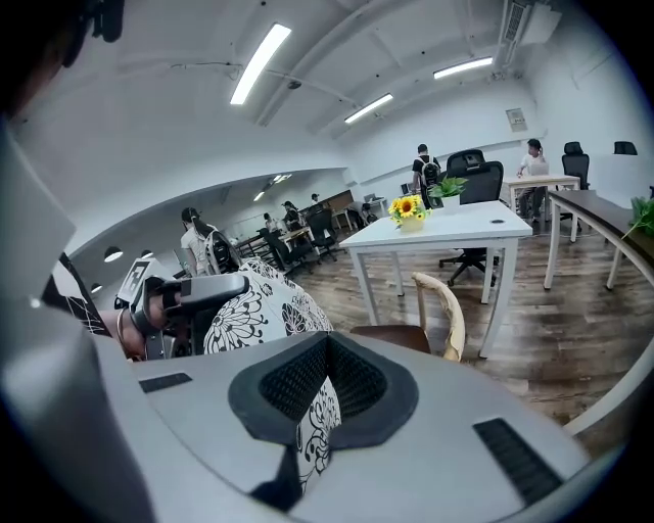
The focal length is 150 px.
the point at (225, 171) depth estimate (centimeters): 239.8
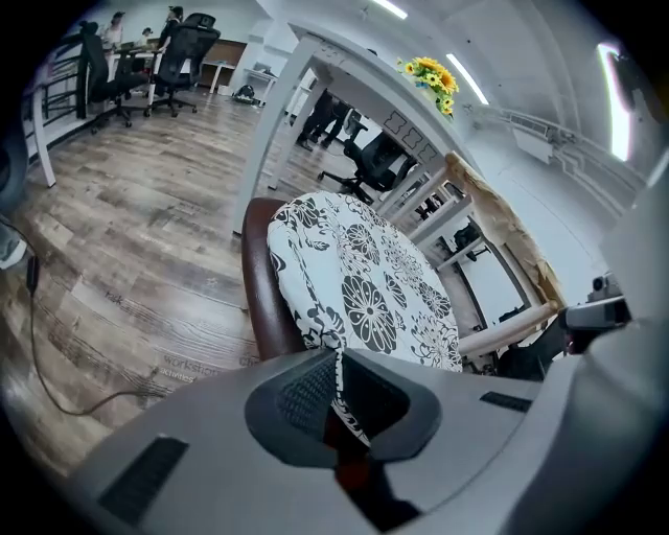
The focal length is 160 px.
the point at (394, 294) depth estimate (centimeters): 25.3
